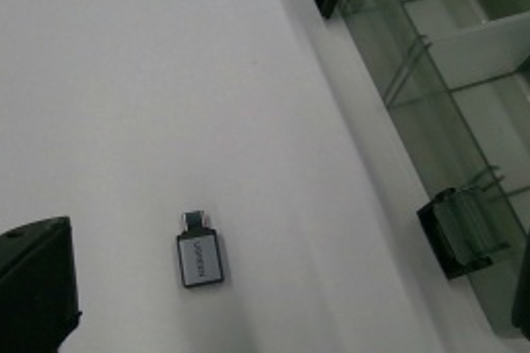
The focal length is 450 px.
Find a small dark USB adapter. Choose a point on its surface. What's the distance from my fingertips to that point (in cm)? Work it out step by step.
Where the fingertips would meet: pixel (284, 224), depth: about 11.2 cm
Small dark USB adapter: pixel (199, 240), depth: about 15.8 cm
Ahead = object depth - fingertip depth = 15.8 - 11.2 = 4.6 cm
Right of the fingertips: about -2.6 cm
Down from the fingertips: about 0.8 cm
Total distance = sqrt(ahead^2 + right^2 + down^2) = sqrt(4.6^2 + (-2.6)^2 + 0.8^2) = 5.3 cm
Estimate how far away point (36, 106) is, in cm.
18.2
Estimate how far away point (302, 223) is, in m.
0.168
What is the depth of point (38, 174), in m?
0.172
